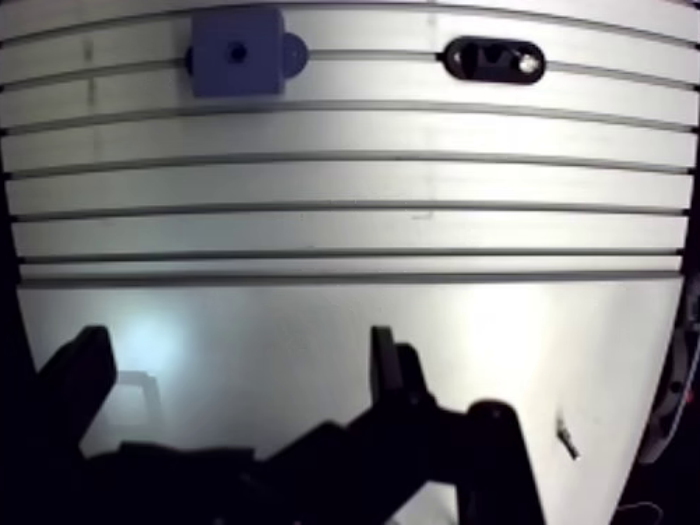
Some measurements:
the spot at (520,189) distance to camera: 53.6 centimeters
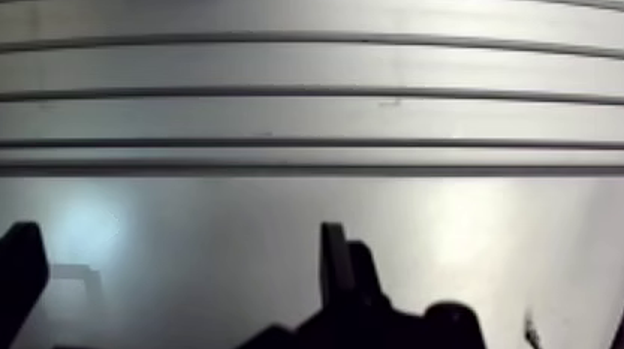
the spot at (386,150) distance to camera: 55.4 centimeters
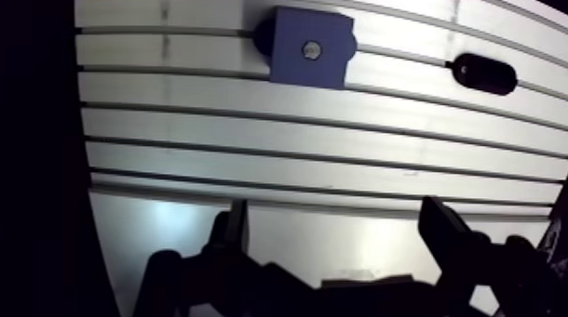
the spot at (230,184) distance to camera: 48.6 centimeters
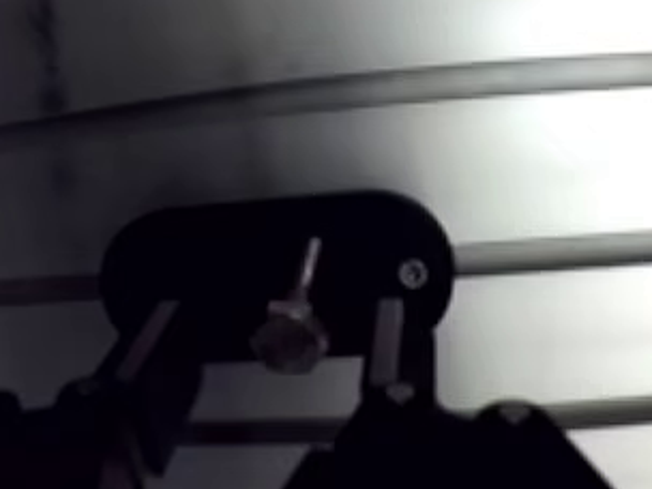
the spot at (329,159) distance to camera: 22.9 centimeters
